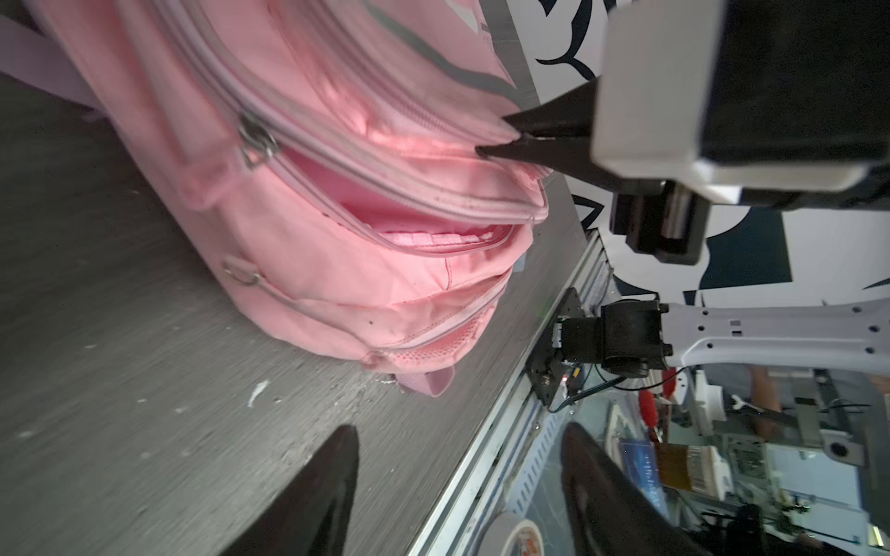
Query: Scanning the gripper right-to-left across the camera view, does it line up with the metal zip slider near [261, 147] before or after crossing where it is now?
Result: After
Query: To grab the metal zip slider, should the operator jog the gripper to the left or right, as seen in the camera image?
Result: Left
